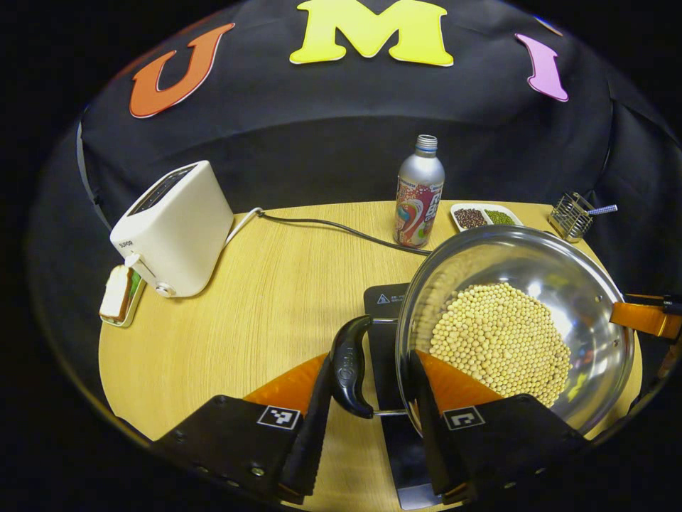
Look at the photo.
Prompt: is the camera less than 9 in away from the spot at pixel column 365, row 104
Reply YES or NO.
Response: NO

Prompt: How much distance separates the camera from the spot at pixel column 403, row 287?
Response: about 10 in

Prompt: What's the z-distance of the spot at pixel column 444, row 159 from the camera?
Response: about 19 in

Prompt: If I'm looking through this camera, how far away is the spot at pixel column 396, row 151?
Response: about 18 in

